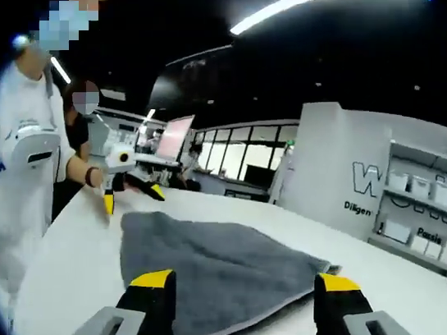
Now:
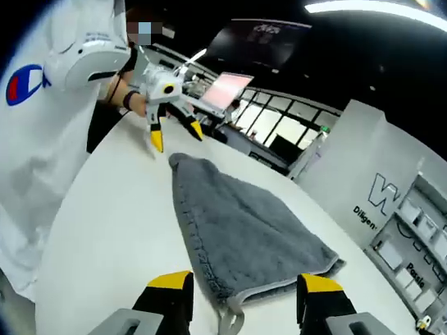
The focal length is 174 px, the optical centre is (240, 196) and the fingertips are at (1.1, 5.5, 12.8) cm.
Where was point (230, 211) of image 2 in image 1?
[182, 259]
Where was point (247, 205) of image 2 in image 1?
[202, 247]
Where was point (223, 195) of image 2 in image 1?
[172, 244]
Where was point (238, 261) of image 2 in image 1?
[191, 313]
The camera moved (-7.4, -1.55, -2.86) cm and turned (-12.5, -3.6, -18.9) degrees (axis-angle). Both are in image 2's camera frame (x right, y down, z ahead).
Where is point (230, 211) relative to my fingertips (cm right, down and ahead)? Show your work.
Same point in image 1: (182, 259)
Lens distortion: too large to triangulate
Estimated depth ≈ 27.5 cm
Right of the camera = (x - centre x) * depth / focal length = (230 - 240) * 27.5 / 174 = -1.6 cm
Down from the camera = (y - centre y) * depth / focal length = (211 - 196) * 27.5 / 174 = 2.4 cm
From the fingertips = (right, down, depth) - fingertips = (-1.6, 2.4, 27.5) - (1.1, 5.5, 12.8) = (-2.7, -3.1, 14.7) cm
Between the fingers? no
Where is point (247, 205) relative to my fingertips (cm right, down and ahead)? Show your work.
Same point in image 1: (202, 247)
Lens distortion: small
With the camera's turn undone = (202, 247) rotated by (12.5, 3.6, 18.9) degrees = (206, 195)
Parallax in x = 206 - 247 = -41 px
Pixels from centre = 206 - 240 = -34 px
Depth = (focal length * move right - pixels from centre * move ahead) / parallax = (174 * (-7.4) - (-34) * (-2.86)) / (-41) = (-1287.6 - 97.24) / (-41) = -1384.84 / (-41) = 33.8 cm
Right of the camera = (x - centre x) * depth / focal length = (247 - 240) * 33.8 / 174 = 1.4 cm
Down from the camera = (y - centre y) * depth / focal length = (205 - 196) * 33.8 / 174 = 1.7 cm
From the fingertips = (right, down, depth) - fingertips = (1.4, 1.7, 33.8) - (1.1, 5.5, 12.8) = (0.3, -3.8, 21.0) cm
Between the fingers? no
